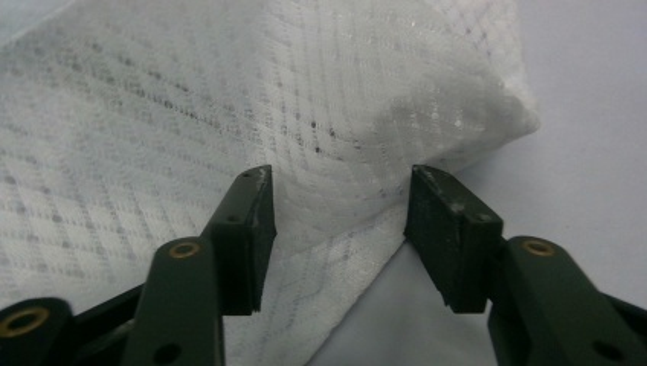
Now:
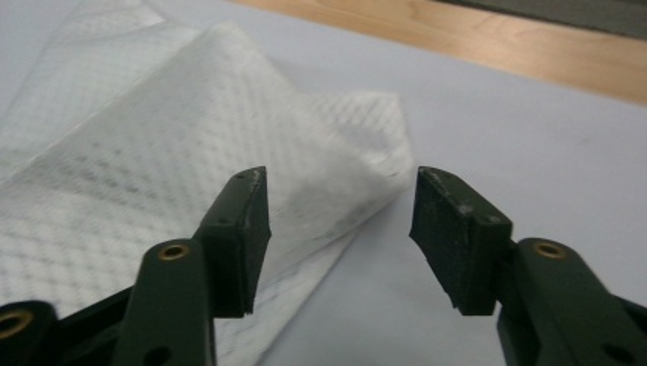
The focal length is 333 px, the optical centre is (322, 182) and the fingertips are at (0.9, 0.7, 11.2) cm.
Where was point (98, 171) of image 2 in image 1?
[117, 70]
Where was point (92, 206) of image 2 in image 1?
[108, 120]
